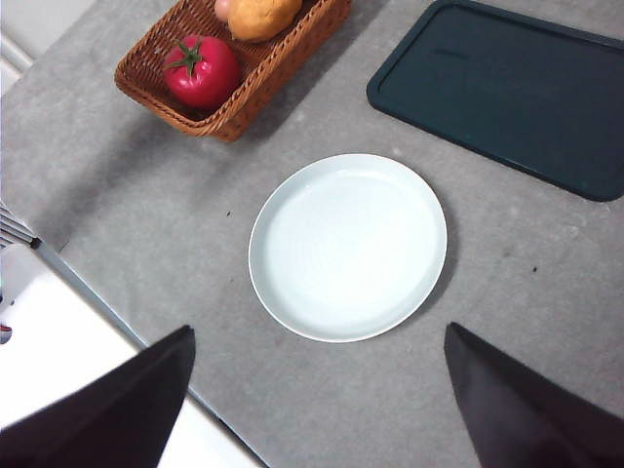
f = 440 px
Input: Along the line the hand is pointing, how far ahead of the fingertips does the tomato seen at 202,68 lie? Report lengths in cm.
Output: 41.2cm.
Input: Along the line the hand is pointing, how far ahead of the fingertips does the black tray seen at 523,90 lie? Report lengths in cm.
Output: 34.3cm.
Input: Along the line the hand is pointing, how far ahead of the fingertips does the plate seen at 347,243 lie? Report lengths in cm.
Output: 27.8cm.
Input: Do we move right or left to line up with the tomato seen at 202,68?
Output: Left.
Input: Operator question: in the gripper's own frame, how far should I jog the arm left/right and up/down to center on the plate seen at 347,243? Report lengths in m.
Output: Right 0.026m, then down 0.087m.
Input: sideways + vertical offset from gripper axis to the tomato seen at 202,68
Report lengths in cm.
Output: Left 12.9cm, then up 6.5cm.
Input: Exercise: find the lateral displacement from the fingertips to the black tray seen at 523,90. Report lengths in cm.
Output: Right 19.6cm.
